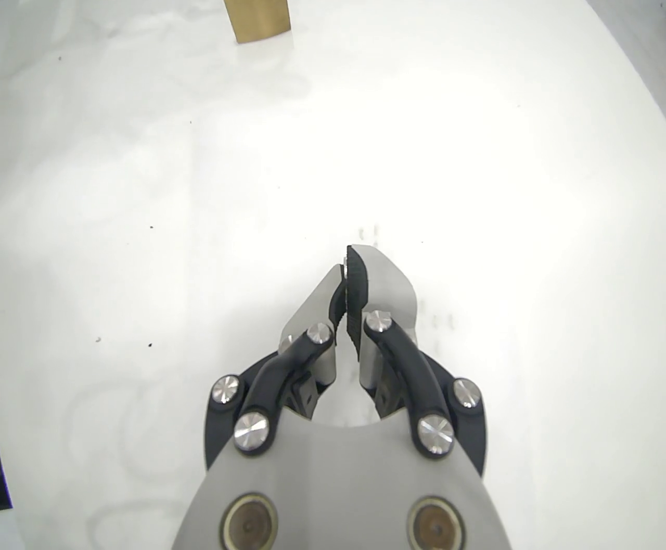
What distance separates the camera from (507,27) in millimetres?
205

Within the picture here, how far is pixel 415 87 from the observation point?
0.599ft

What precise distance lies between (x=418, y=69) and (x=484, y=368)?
21.5cm

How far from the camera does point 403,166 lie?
0.546 ft

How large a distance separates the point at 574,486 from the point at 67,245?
351mm

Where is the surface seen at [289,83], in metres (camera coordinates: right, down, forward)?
(-0.035, -0.130, 0.180)

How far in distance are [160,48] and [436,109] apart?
0.226 metres

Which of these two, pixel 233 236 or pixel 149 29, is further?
pixel 149 29

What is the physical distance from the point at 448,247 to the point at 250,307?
4.94 inches

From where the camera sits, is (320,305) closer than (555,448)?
Yes

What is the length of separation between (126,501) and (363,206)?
219 mm

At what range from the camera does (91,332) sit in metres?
0.141

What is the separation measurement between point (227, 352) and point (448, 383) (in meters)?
0.115

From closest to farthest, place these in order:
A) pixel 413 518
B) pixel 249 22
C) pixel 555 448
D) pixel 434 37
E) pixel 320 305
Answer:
pixel 413 518
pixel 320 305
pixel 555 448
pixel 249 22
pixel 434 37

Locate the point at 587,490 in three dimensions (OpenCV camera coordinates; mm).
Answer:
(150, 139, 127)

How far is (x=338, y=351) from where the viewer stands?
13.9 centimetres

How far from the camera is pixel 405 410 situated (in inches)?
2.47

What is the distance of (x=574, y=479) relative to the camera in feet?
0.421

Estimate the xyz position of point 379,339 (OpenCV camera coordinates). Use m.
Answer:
(0.014, 0.026, 0.081)

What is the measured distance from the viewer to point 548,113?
18.5cm

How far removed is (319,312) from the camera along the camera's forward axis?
0.095 meters

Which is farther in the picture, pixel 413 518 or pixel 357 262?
pixel 357 262

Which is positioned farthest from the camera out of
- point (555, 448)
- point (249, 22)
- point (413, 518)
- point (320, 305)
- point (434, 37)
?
point (434, 37)
